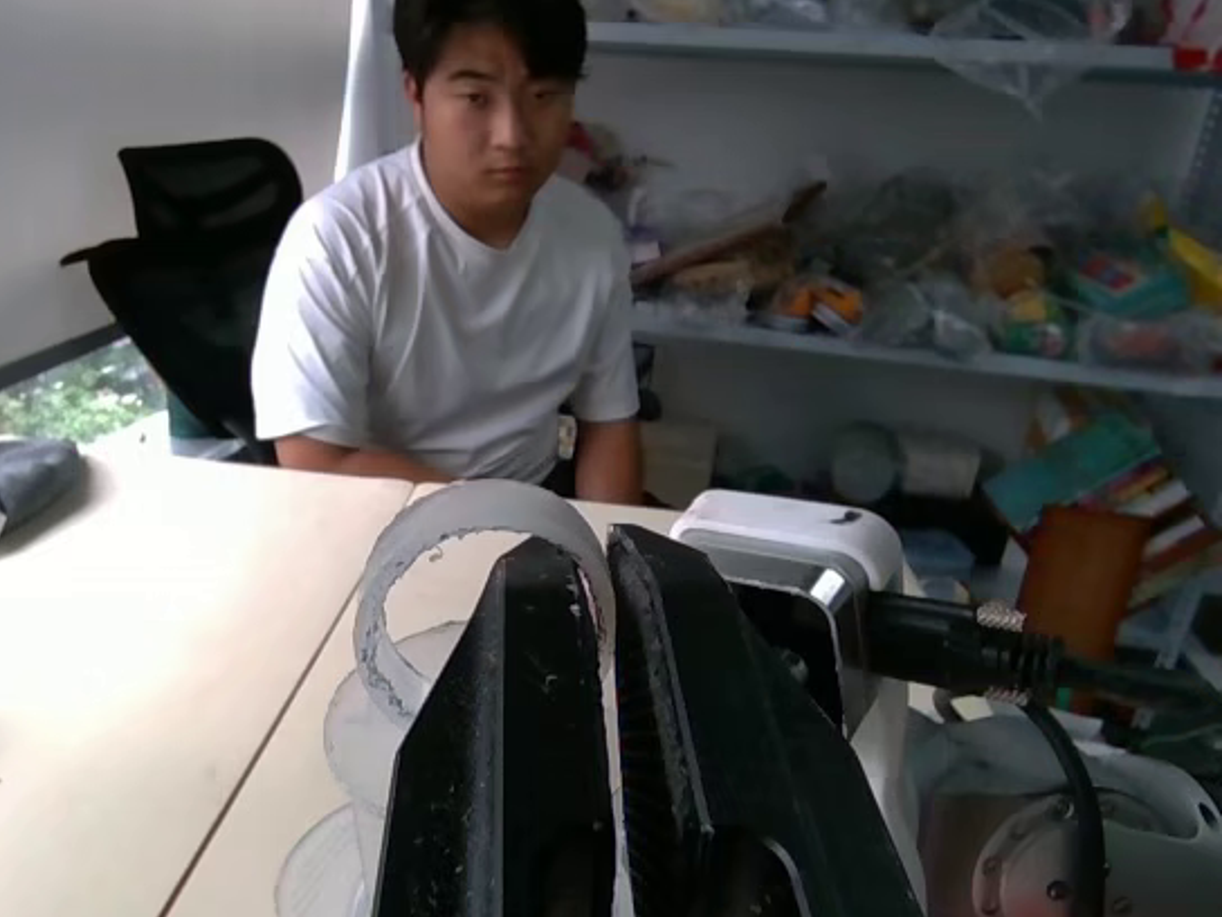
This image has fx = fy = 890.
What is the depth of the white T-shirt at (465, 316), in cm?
107.8
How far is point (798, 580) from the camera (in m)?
0.17
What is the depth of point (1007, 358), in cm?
139.3
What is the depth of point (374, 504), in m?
0.72
